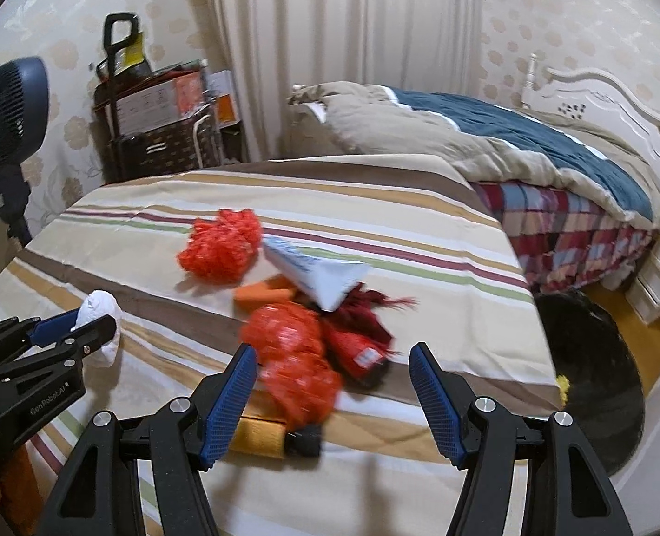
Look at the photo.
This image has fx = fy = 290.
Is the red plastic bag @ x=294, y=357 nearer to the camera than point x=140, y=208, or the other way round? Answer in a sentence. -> Depth-wise, of point x=140, y=208 and the red plastic bag @ x=294, y=357, the nearer is the red plastic bag @ x=294, y=357.
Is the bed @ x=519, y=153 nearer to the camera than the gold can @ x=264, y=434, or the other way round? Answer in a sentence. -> Depth-wise, of the gold can @ x=264, y=434 and the bed @ x=519, y=153, the nearer is the gold can.
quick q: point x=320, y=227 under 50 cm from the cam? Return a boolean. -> True
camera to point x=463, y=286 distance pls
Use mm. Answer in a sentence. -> Seen from the camera, point x=463, y=286 lies at a depth of 233 mm.
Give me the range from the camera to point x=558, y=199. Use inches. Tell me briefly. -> The distance between the lens and point x=558, y=199 is 20.1 in.
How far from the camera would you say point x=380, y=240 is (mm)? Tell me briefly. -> Point x=380, y=240 is at a depth of 288 mm.
